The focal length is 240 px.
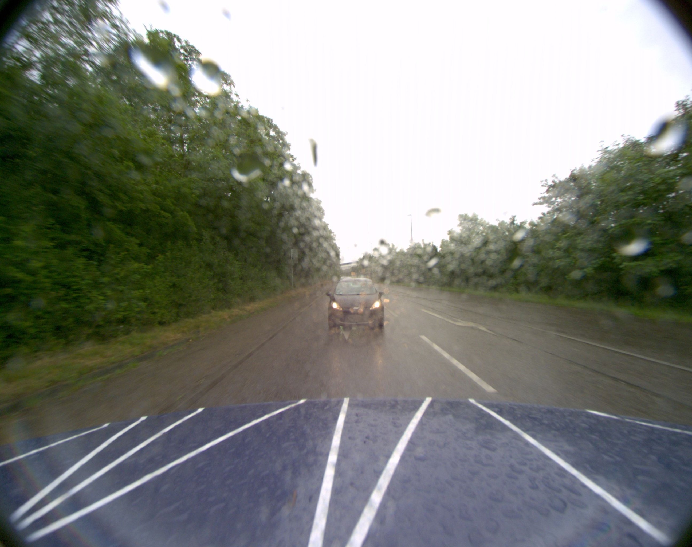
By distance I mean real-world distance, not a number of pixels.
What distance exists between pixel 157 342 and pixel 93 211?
4.16 meters

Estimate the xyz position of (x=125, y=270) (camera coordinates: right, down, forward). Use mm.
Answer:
(-6094, -149, 6679)

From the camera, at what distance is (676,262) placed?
7.29 m

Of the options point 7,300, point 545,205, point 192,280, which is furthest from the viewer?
point 545,205

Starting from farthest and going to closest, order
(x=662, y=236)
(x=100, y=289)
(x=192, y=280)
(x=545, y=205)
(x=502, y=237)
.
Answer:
1. (x=502, y=237)
2. (x=545, y=205)
3. (x=662, y=236)
4. (x=192, y=280)
5. (x=100, y=289)

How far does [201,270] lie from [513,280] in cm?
1816

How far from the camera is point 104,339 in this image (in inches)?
210

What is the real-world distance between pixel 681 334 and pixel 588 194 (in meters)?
8.14

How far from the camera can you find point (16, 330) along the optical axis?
4.05m

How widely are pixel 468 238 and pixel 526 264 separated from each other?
5360mm

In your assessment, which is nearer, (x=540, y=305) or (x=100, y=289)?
(x=100, y=289)

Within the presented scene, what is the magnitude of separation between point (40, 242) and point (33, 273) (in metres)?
1.62

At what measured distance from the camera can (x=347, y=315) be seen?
24.2 ft

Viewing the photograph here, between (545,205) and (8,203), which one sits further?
(545,205)

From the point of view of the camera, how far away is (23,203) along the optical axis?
431 centimetres

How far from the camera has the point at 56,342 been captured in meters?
4.83

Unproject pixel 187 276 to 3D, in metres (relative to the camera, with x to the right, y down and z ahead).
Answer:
(-5.22, 0.02, 7.96)

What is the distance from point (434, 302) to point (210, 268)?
11.5 metres

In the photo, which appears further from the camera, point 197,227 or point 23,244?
point 197,227

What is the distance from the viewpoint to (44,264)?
4442mm

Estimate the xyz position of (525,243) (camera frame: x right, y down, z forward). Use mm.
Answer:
(13373, -2455, 18217)

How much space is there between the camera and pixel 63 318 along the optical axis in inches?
183

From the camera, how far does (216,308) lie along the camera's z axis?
10116mm
